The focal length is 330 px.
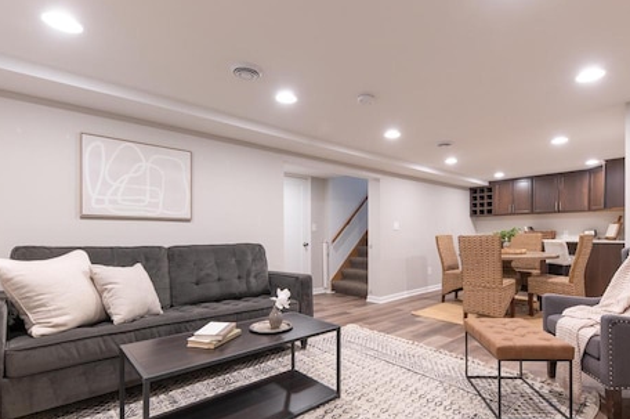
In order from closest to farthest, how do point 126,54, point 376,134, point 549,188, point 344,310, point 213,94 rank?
point 126,54, point 213,94, point 376,134, point 344,310, point 549,188

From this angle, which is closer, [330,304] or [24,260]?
[24,260]

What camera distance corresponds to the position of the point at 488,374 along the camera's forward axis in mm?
2324

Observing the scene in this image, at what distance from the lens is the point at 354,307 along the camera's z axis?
15.6 feet

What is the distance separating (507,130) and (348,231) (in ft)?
11.5

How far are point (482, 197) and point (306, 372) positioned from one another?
604 cm

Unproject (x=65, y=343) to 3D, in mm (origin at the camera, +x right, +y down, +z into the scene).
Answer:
(-1406, 779, 2014)

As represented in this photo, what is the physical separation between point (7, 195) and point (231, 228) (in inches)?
68.2

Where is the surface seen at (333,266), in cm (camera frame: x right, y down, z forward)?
(39, 109, 620)

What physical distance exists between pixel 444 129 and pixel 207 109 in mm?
2390

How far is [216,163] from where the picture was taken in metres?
3.70

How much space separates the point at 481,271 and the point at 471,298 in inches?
13.9

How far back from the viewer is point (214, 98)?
298cm

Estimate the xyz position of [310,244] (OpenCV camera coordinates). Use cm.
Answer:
(-4, 64, 594)

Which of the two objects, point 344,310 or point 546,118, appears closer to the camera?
point 546,118

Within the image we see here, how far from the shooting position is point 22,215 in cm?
275

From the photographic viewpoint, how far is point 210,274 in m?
3.18

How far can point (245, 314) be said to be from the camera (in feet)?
8.96

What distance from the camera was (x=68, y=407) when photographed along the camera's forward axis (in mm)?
2155

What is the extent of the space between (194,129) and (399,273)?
3747mm

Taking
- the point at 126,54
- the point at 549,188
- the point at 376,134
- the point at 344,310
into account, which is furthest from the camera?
the point at 549,188

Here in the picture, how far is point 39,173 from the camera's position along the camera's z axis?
9.28ft
